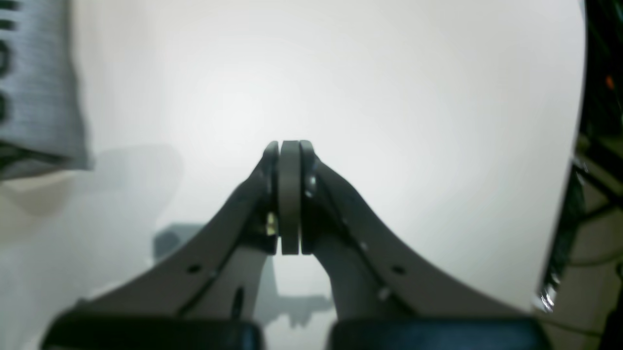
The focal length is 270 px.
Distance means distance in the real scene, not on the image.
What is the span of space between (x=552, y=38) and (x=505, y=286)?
0.272m

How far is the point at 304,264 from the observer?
7.98 inches

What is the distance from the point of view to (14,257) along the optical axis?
146 millimetres

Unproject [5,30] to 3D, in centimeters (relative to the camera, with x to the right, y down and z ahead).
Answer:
(-16.2, -7.7, 13.7)

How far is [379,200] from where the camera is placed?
22.3 cm

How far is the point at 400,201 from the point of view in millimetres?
230

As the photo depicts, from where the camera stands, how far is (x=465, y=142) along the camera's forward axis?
0.824 ft

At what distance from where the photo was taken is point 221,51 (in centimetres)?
17.8

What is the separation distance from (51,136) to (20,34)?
57mm

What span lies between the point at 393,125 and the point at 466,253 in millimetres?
145

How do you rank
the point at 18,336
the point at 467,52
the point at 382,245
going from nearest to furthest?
1. the point at 382,245
2. the point at 18,336
3. the point at 467,52

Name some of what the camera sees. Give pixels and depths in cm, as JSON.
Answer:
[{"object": "T-shirt", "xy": [33, 88], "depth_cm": 14.1}]

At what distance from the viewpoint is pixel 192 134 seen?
17.4 centimetres

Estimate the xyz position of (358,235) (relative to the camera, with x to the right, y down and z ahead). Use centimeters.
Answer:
(1.2, 1.5, 6.8)

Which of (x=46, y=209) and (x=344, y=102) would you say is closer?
(x=46, y=209)

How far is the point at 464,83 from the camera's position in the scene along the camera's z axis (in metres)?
0.247

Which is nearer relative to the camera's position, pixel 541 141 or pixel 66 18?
pixel 66 18

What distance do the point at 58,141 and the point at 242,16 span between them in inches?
5.31
